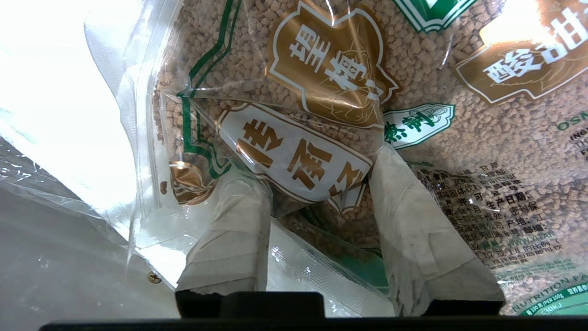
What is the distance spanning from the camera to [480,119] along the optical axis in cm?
10.8

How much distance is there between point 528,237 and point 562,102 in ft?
0.19

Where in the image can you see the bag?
[459,115]

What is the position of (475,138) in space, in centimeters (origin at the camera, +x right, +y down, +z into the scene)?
(6.8, -1.1, 11.2)

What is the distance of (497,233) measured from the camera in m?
0.13

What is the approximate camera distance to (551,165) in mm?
111

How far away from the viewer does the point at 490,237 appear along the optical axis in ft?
0.41

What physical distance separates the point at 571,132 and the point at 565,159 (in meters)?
0.01

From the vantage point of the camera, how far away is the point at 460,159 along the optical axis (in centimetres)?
11.8

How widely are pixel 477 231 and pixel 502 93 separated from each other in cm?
5.9

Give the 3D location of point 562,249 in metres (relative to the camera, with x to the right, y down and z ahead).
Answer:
(0.113, 0.035, 0.124)

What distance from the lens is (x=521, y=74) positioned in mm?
99

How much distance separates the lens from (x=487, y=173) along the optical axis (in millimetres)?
119

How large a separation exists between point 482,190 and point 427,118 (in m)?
0.04

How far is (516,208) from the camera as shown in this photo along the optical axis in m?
0.12
